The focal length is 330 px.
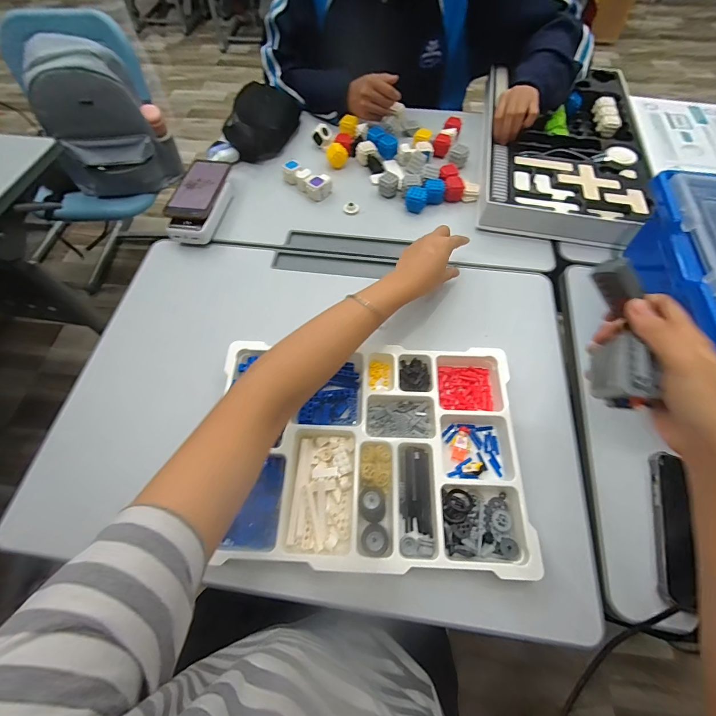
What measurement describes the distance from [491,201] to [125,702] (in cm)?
67.8

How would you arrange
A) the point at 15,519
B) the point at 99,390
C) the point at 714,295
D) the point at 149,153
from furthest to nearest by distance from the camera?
the point at 149,153, the point at 99,390, the point at 15,519, the point at 714,295

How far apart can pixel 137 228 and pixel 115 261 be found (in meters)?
0.206

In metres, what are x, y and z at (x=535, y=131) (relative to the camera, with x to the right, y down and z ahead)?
(0.358, -0.457, 0.673)

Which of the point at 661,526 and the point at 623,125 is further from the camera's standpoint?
the point at 623,125

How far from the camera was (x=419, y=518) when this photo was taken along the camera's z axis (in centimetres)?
38.6

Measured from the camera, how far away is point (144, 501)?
221 millimetres

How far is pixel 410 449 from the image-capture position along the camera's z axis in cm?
40.5

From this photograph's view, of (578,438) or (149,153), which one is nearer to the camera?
(578,438)

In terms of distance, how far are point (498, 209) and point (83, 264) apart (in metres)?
1.585

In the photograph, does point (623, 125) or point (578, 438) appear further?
point (623, 125)

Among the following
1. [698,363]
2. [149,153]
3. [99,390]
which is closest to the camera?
[698,363]

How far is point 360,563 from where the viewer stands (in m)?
0.351

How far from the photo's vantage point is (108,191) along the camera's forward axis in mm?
1064

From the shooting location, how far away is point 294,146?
717 mm

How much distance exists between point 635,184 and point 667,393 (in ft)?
1.774

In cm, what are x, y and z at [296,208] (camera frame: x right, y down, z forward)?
(-11.6, -28.1, 62.5)

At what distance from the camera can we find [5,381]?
3.641ft

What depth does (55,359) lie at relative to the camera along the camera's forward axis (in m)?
1.245

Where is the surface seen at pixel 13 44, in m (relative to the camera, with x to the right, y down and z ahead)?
(-0.935, -0.851, 0.905)

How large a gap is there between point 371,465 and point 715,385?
30.9 cm

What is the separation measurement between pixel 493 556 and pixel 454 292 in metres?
0.366

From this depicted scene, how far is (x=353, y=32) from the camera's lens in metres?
0.727
